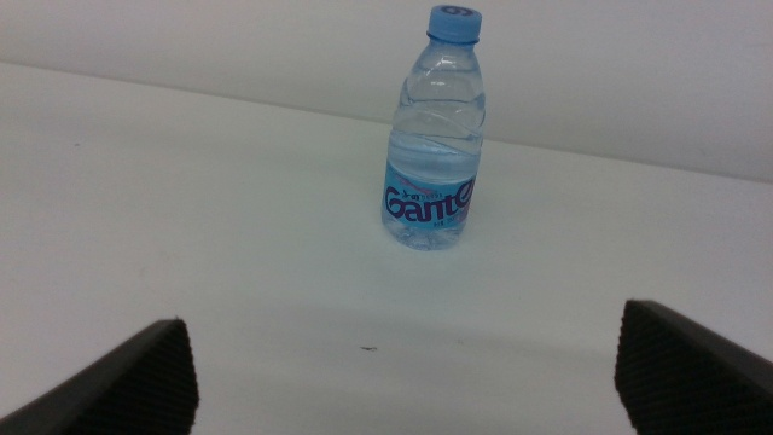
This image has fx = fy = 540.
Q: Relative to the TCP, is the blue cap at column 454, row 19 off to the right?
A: Yes
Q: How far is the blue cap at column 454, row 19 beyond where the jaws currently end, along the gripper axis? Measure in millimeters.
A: 223 mm from the fingertips.
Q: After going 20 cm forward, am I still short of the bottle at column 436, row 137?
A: Yes
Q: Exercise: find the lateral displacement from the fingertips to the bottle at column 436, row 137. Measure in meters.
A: It's 0.025 m right.
